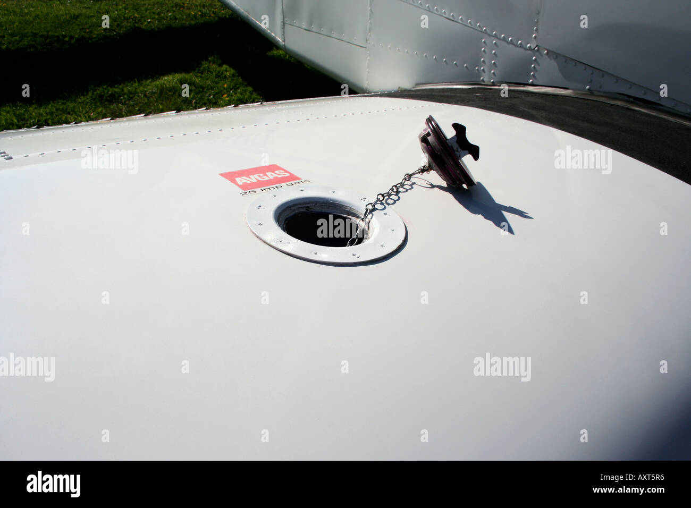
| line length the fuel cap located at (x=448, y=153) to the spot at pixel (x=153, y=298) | 350 millimetres |
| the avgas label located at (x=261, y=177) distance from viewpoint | 852 millimetres |
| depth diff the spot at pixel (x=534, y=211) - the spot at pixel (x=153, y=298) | 170 millimetres |
